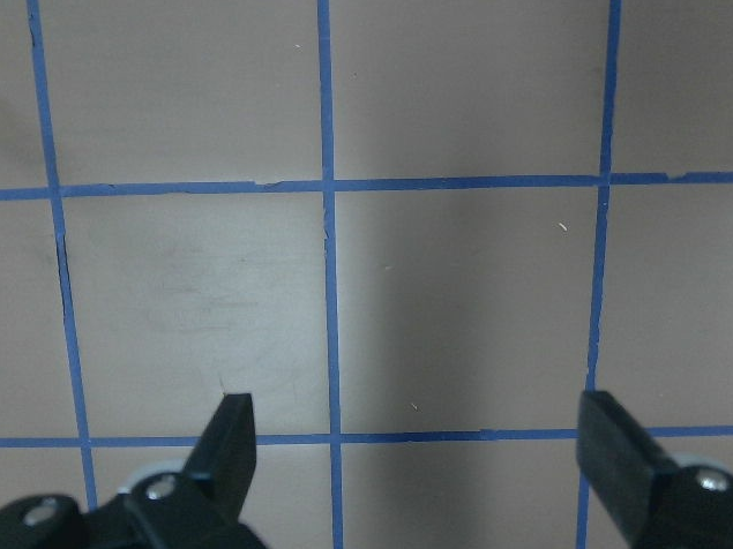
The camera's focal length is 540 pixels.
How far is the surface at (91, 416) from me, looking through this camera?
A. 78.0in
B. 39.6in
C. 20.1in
C. 20.1in

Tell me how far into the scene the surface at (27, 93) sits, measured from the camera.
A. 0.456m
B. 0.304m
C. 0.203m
A. 0.456m

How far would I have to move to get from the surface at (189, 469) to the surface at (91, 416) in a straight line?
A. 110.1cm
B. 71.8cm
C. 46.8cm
C. 46.8cm

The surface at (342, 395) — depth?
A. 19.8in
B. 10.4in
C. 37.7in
A. 19.8in

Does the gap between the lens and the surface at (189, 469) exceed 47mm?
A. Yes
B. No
A. Yes

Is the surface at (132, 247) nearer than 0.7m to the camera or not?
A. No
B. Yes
B. Yes

